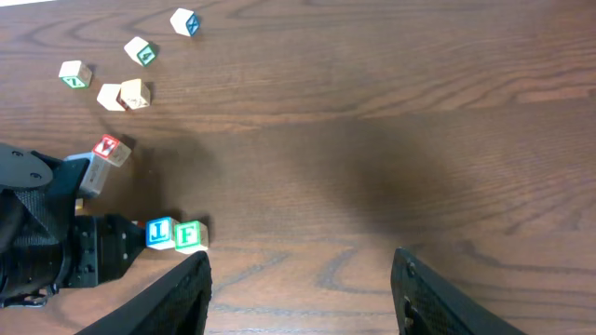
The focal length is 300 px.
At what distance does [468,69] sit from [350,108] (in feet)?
0.624

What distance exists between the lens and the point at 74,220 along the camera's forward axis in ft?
0.911

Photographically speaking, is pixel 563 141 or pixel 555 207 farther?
pixel 563 141

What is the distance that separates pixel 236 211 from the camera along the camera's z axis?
389 millimetres

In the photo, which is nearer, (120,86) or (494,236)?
(494,236)

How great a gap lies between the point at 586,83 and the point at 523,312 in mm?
336

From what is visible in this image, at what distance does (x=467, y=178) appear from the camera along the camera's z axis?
15.03 inches

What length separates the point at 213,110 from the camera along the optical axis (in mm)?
456

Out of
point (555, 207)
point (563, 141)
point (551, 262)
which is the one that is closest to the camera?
point (551, 262)

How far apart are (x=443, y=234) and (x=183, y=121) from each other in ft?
1.265

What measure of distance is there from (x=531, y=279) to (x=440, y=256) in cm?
9.7

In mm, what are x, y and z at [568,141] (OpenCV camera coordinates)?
(357, -32, 390)

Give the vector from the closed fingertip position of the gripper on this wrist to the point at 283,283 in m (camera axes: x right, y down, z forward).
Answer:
(-0.013, 0.101, 0.256)

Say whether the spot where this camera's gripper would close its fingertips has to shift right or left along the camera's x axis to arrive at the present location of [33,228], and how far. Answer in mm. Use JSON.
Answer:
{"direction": "left", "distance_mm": 193}

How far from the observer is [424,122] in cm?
41.9

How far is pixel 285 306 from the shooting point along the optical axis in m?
0.340

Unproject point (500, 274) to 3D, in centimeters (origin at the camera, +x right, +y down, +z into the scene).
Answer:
(23.0, 12.2, 33.5)

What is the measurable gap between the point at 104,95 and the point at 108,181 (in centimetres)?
13.1

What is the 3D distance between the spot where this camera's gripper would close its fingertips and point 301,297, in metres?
0.273

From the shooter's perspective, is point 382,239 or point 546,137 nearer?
point 382,239

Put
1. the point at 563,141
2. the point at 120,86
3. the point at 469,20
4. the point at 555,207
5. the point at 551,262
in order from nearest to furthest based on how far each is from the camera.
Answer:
the point at 551,262
the point at 555,207
the point at 563,141
the point at 120,86
the point at 469,20

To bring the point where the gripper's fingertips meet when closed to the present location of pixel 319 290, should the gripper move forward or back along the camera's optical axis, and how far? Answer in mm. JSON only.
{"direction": "forward", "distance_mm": 249}

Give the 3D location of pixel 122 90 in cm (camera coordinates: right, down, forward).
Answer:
(-25.6, -11.2, 44.5)

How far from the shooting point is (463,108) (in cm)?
42.3

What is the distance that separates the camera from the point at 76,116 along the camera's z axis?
1.552ft

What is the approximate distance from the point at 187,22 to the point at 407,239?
18.65 inches

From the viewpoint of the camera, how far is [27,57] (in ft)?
1.756
